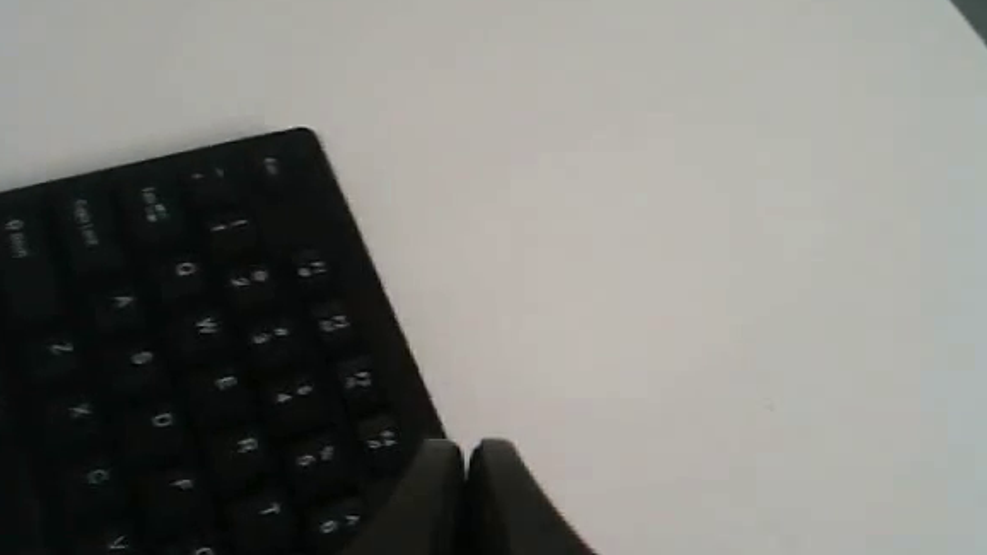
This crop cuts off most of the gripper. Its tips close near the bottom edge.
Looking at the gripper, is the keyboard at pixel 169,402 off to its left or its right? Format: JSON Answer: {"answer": "left"}
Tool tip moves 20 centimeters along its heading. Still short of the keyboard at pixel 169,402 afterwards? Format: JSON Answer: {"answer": false}
